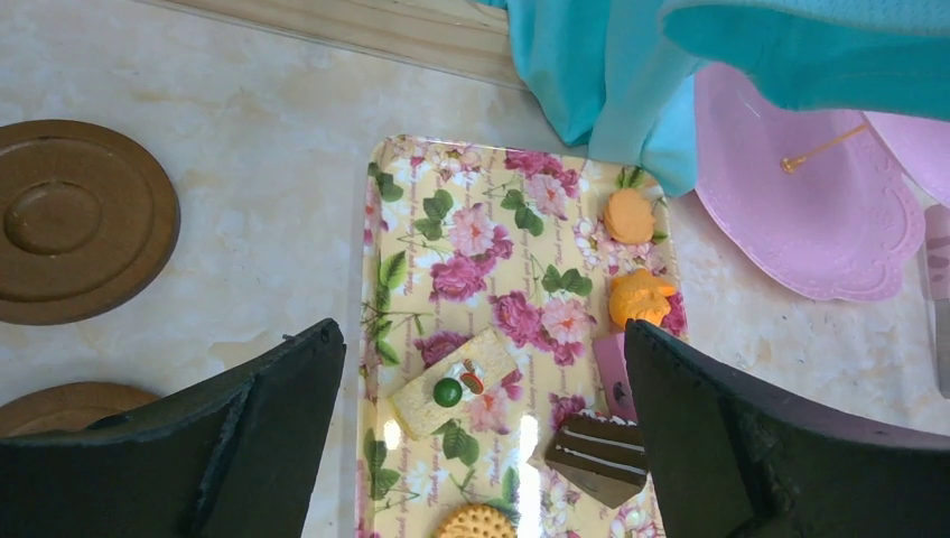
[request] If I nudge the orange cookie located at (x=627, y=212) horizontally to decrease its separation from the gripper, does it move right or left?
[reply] left
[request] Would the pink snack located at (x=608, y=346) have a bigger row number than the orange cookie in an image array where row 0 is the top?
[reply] yes
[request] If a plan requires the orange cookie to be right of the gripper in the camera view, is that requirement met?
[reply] yes
